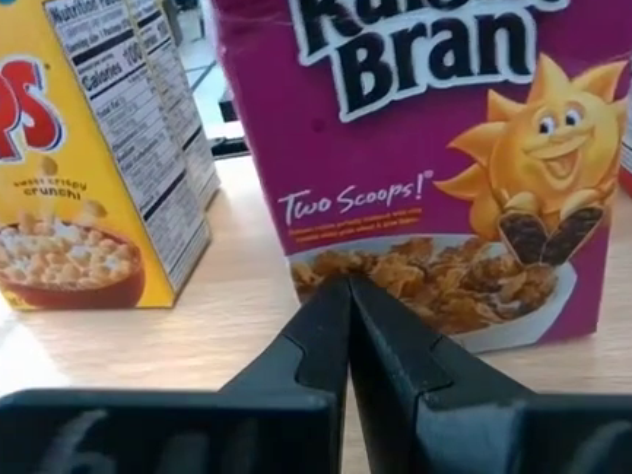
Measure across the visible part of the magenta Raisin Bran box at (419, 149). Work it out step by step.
Physical size ≈ 7.3 cm
Endpoints: (251, 149), (619, 149)
Apparent size = 619 − 251 = 368 px
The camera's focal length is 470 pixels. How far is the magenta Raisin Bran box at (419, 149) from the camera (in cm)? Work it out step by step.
Distance from the camera = focal length × physical size / apparent size = 470 × 7.3 / 368 = 9.3 cm
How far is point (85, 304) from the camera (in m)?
0.174
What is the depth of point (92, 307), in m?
0.174
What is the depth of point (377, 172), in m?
0.096
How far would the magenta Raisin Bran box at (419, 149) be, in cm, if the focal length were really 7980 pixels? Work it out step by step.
Distance from the camera = focal length × physical size / apparent size = 7980 × 7.3 / 368 = 158.3 cm
